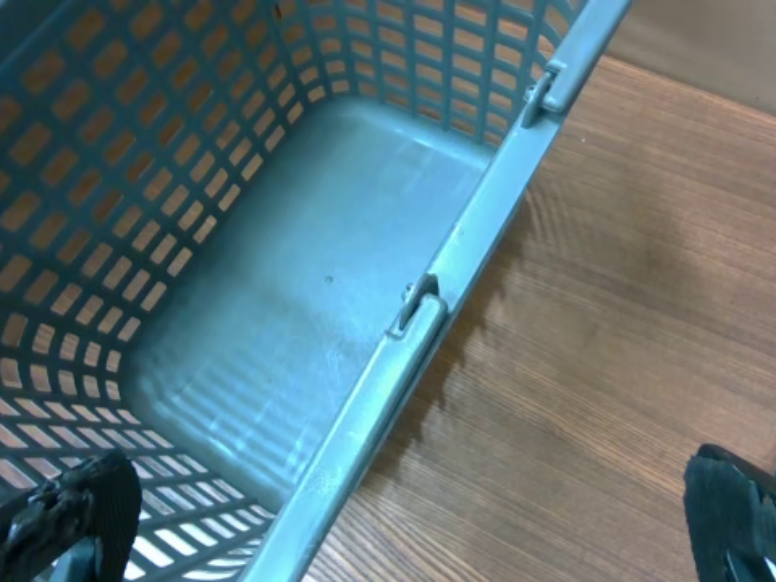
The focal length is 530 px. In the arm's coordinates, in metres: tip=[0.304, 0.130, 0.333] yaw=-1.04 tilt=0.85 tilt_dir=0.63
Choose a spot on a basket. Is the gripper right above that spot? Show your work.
Basket: at (212, 178)
Going straight down, the gripper lands at: (456, 500)
Offset right in the image ≈ -0.202 m
Offset up in the image ≈ 0.253 m
Image right, in the arm's axes = (cos(yaw), sin(yaw)) = (cos(-1.04), sin(-1.04)) = (0.506, -0.862)
Image up, in the arm's axes = (-sin(yaw), cos(yaw)) = (0.862, 0.506)
Move = offset right × image right + offset up × image up = -0.202 × (0.506, -0.862) + 0.253 × (0.862, 0.506) = (0.116, 0.302) m
Goal = tip + move = (0.304, 0.130) + (0.116, 0.302) = (0.420, 0.432) m
Length of the move = √(0.116² + 0.302²) = 0.324 m
Lined up (within 0.02 m)? 0.324 ≥ 0.02, so no
